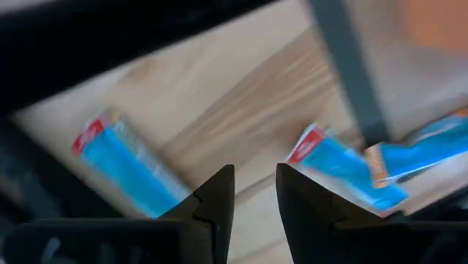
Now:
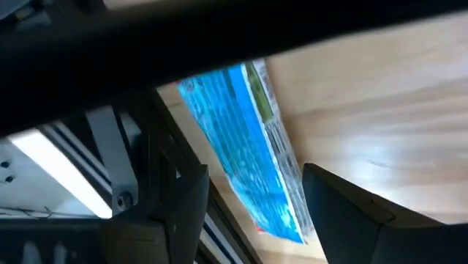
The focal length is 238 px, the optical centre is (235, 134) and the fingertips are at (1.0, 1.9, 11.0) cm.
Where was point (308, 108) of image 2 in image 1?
[163, 141]
